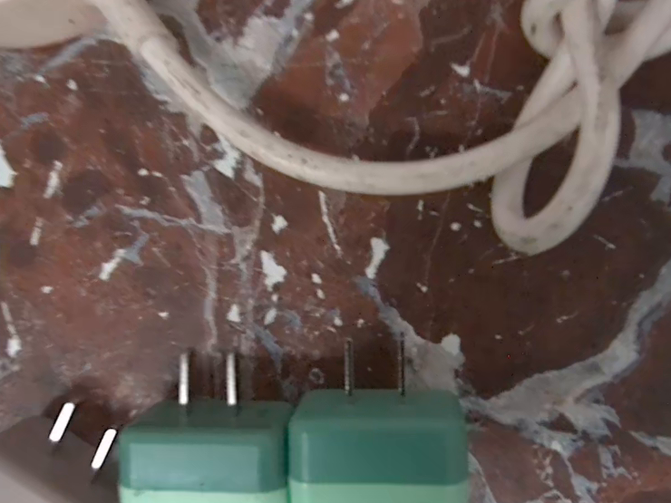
Q: What's the camera depth reading for the spot at pixel (529, 426)?
A: about 15.9 centimeters
Q: i need the depth for the spot at pixel (61, 457)
A: about 15.9 centimeters
Q: depth from camera for the spot at pixel (577, 355)
A: about 15.7 centimeters
Q: How far back from the lens is the spot at pixel (617, 310)?
A: about 15.5 centimeters
Q: The spot at pixel (286, 302) is how far from the camera?
A: about 16.6 centimeters
Q: What's the camera's distance to the spot at pixel (329, 374)?
A: about 16.5 centimeters
Q: Less than 7 centimeters between the lens and the spot at pixel (572, 317)? True or false?
A: false
Q: The spot at pixel (617, 310) to the spot at pixel (529, 426), how far?
A: about 3.6 centimeters
